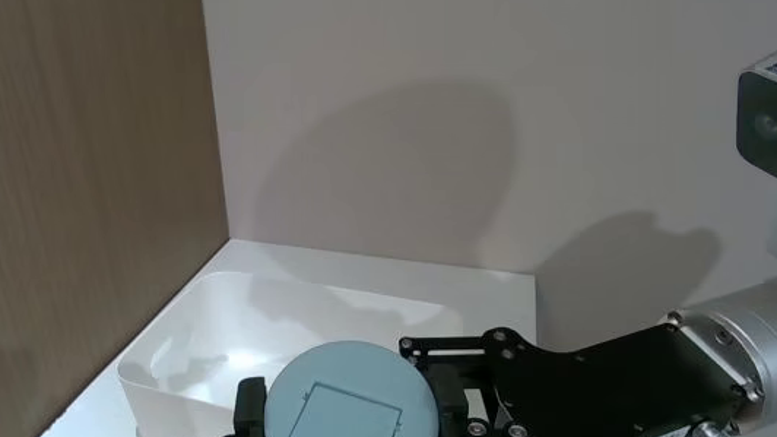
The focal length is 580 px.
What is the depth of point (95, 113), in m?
0.640
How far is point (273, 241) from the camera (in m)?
0.974
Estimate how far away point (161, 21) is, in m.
0.742
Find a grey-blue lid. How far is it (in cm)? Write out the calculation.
Position in the image: (349, 411)
Edge pixels: (266, 433), (437, 420)
Size in the image = √((437 − 266)² + (433 − 420)²) = 171 px
True size ≈ 4.9 cm
Distance from the camera = focal length × true size ÷ size in the image = 580 × 4.9 ÷ 171 = 16.6 cm
